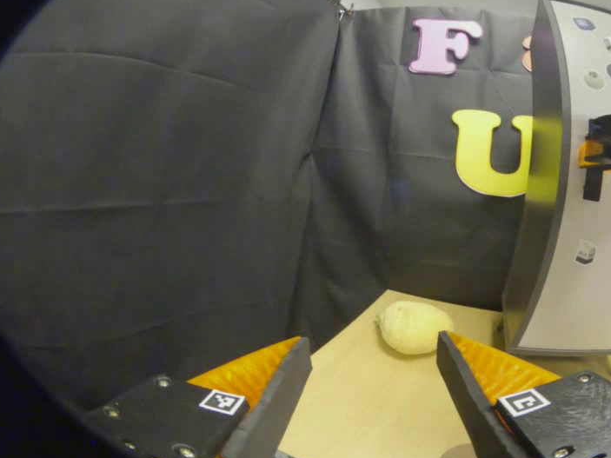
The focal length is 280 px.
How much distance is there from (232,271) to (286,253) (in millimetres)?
228

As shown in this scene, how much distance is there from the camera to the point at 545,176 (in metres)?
0.377

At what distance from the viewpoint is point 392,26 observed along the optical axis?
871 millimetres

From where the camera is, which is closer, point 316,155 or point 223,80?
point 223,80

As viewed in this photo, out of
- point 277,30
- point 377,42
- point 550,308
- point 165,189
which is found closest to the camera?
point 550,308

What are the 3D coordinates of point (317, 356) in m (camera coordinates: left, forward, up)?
(-0.011, 0.589, -0.338)

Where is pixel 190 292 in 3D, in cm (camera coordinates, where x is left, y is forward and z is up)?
(34.4, 75.1, -21.2)

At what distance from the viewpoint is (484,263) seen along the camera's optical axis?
0.752 metres

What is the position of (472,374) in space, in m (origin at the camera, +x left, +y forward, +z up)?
(-0.065, 0.089, -0.075)

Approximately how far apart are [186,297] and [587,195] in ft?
3.105

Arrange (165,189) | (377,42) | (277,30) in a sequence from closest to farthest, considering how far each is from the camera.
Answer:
(165,189)
(277,30)
(377,42)

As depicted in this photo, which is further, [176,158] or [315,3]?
[315,3]

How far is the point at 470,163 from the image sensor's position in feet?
2.399

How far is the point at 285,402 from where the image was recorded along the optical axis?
0.346 ft

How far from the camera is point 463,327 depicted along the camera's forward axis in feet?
2.187

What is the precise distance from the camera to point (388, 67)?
901 millimetres

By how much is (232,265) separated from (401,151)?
70.0 centimetres

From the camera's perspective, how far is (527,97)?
630 mm

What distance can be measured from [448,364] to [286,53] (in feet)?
3.548

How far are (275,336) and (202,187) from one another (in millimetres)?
666

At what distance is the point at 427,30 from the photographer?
818mm

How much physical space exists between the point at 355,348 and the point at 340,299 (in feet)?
1.514

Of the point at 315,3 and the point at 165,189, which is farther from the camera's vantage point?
the point at 315,3
